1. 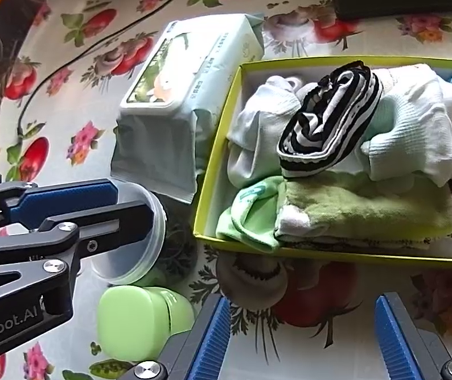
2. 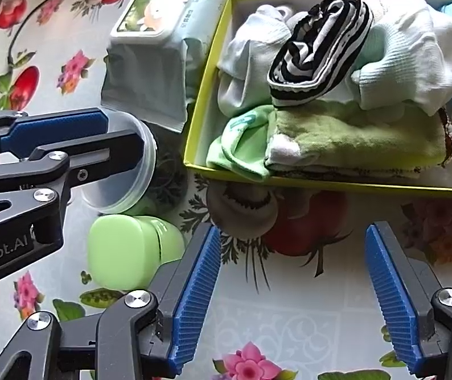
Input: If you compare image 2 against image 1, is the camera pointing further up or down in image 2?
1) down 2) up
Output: 1
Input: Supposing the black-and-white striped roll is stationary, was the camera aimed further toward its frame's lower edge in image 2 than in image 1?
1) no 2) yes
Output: 2
